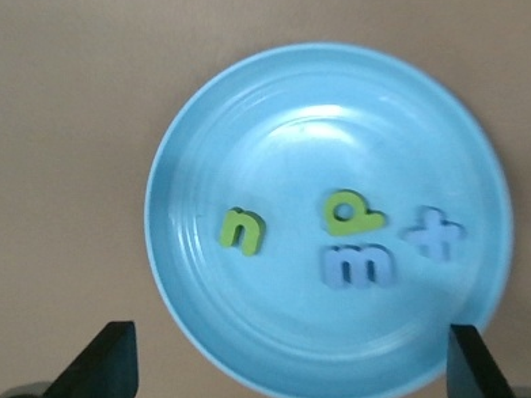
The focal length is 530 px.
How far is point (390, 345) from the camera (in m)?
0.294
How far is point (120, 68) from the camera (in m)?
0.317
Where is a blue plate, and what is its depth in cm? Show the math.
Location: (327, 203)
Opposite edges: (201, 350), (453, 98)
Size in pixels = sqrt((453 - 201)**2 + (350 - 98)**2) = 356 px
True size ~ 19.7 cm
Distance = focal length * true size / size in pixels = 530 * 19.7 / 356 = 29.3 cm
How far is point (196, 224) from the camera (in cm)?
30.6
